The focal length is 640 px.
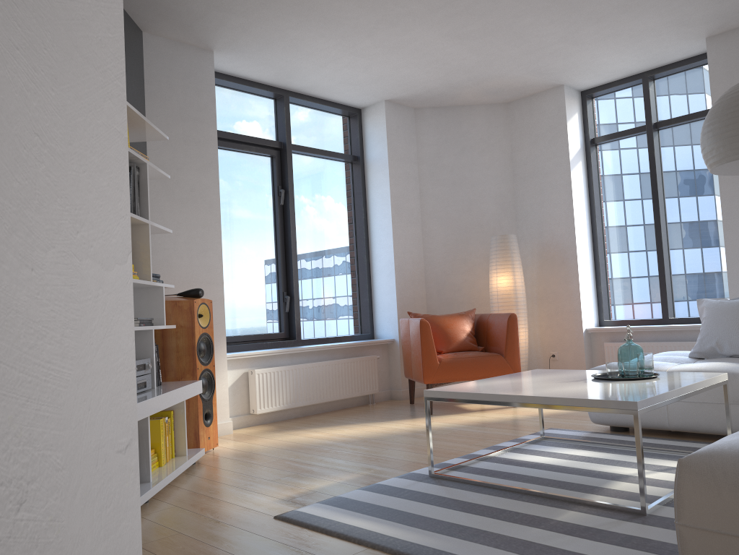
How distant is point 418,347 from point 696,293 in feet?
8.80

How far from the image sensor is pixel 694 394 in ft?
9.53

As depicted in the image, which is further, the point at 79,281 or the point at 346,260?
the point at 346,260

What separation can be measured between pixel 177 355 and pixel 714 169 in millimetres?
3264

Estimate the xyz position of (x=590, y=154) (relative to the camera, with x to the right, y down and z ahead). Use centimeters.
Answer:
(223, -124, 646)

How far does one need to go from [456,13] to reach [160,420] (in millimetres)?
3444

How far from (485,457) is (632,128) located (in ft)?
13.5

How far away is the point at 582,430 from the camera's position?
167 inches

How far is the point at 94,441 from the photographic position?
334 mm

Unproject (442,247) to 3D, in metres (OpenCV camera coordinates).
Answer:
(0.76, -0.31, 6.68)

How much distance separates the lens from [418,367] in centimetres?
533

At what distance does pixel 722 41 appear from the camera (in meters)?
5.28

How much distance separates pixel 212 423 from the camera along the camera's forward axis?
4245mm

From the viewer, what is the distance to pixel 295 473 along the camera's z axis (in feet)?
11.5

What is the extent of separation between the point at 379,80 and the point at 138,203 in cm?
303

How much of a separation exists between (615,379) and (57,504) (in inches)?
127

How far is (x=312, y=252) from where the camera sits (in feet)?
20.4

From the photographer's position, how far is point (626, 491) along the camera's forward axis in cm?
278

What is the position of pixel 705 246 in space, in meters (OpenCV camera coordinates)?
(3.05, -0.28, 5.81)

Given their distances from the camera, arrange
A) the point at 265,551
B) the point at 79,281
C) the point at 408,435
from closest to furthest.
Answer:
1. the point at 79,281
2. the point at 265,551
3. the point at 408,435

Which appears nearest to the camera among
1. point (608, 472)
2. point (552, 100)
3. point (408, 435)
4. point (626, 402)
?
point (626, 402)

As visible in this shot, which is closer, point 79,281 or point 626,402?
point 79,281

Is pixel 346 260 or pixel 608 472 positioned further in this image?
pixel 346 260
